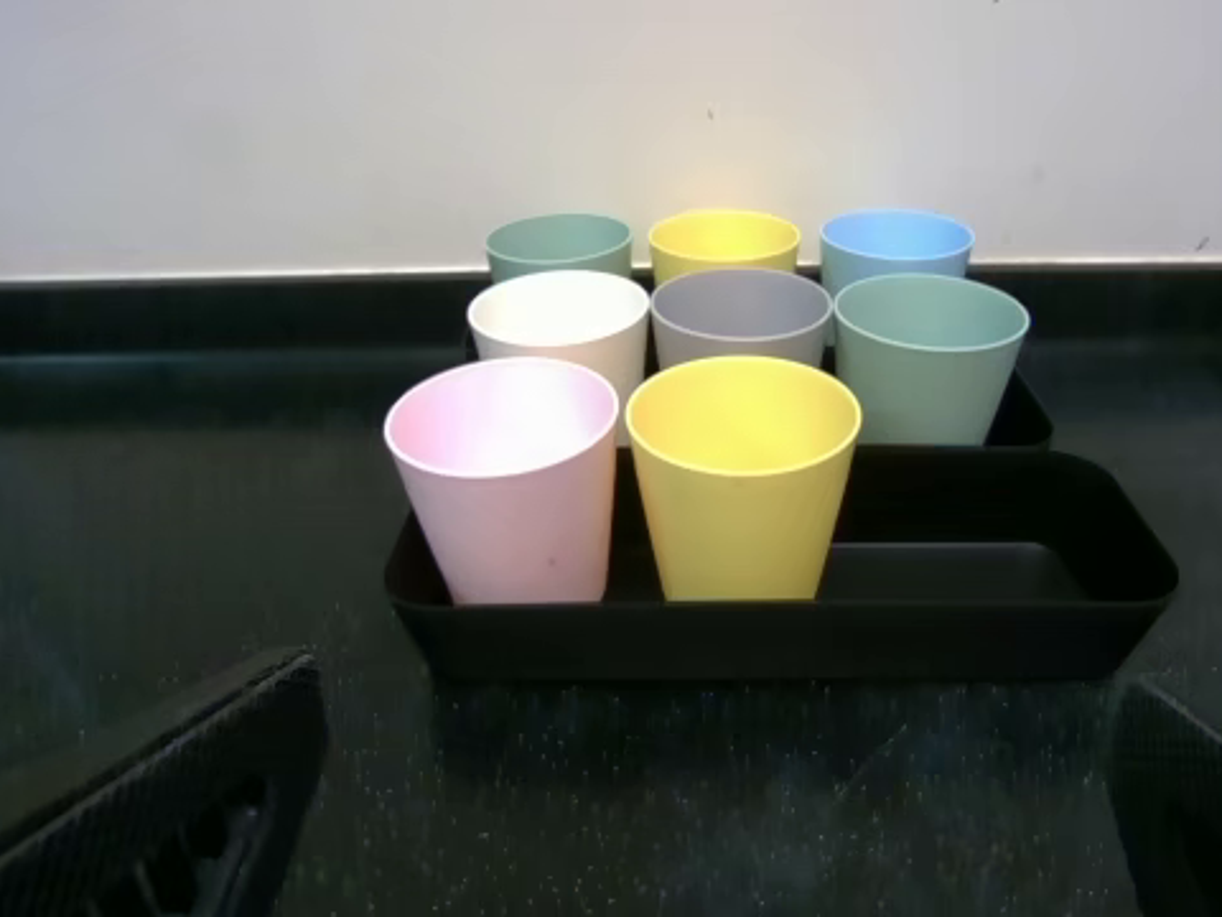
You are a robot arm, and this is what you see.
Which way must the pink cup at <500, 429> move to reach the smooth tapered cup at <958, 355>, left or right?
Right.
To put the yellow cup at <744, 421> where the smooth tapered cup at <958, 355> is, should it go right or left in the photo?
Right.
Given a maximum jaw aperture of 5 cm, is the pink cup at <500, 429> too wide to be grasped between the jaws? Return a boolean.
True
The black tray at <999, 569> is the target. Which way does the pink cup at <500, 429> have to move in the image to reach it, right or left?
Right.
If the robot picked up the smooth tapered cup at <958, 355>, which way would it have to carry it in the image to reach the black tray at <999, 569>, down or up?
Down.
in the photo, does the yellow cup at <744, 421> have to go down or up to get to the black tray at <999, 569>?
Down.
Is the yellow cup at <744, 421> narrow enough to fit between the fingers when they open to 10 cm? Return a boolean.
True
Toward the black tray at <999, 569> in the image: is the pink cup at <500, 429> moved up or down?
Down.
